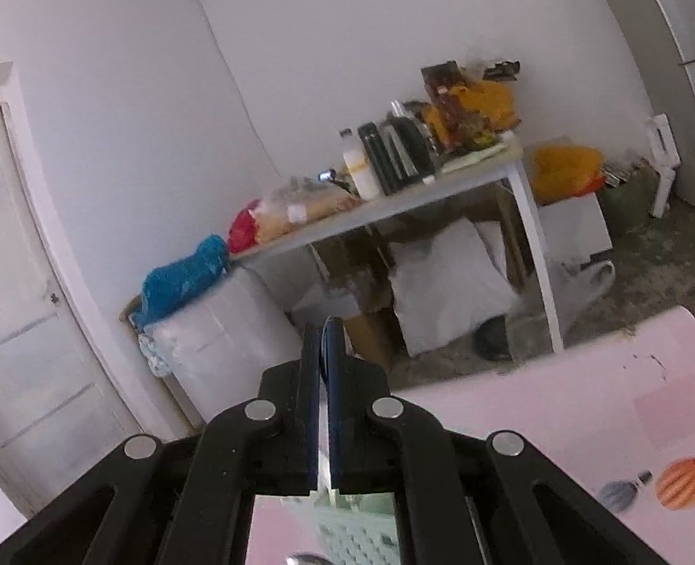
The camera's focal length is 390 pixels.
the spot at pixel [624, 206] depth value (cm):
156.2
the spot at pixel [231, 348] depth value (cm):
115.6
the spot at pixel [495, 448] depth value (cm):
7.0
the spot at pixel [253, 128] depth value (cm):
263.1
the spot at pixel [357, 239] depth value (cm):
221.7
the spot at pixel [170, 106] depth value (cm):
202.2
